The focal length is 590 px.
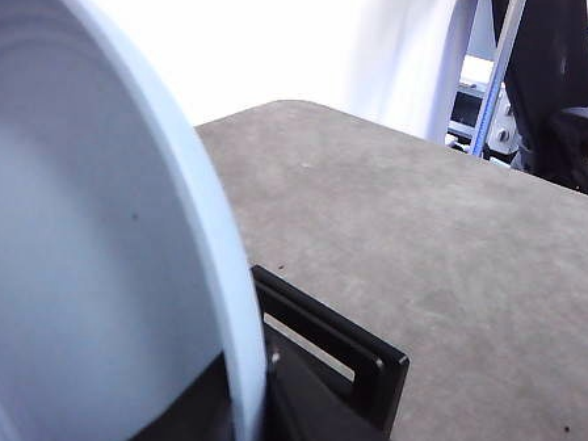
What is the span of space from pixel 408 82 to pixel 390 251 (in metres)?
0.71

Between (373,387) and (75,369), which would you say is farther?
(373,387)

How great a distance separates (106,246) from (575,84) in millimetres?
1474

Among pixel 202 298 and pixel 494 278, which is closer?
pixel 202 298

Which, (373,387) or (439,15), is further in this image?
(439,15)

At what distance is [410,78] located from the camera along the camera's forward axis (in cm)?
119.0

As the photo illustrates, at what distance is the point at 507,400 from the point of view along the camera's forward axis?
0.41 meters

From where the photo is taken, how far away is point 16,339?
0.622 ft

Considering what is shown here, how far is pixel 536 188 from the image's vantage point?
0.71 m

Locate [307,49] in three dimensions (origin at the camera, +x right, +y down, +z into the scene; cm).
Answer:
(2.0, -25.6, 90.3)

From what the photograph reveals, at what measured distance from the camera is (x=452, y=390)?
1.361ft

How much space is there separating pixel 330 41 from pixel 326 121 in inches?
6.80

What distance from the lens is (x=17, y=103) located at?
16.7 centimetres

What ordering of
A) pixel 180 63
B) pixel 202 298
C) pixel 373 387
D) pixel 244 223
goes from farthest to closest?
pixel 180 63 > pixel 244 223 > pixel 373 387 > pixel 202 298

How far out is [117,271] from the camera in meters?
0.16

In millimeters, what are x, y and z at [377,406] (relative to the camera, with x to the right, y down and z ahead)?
(46, 103, 330)

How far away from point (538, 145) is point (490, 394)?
3.418ft

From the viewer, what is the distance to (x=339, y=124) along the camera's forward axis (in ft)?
2.73

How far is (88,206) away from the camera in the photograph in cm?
16.3

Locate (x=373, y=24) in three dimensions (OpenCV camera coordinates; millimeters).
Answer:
(130, -325, 1011)

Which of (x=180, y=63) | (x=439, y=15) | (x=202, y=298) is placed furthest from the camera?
(x=439, y=15)

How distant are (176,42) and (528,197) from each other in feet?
1.44

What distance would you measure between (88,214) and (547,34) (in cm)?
139.1
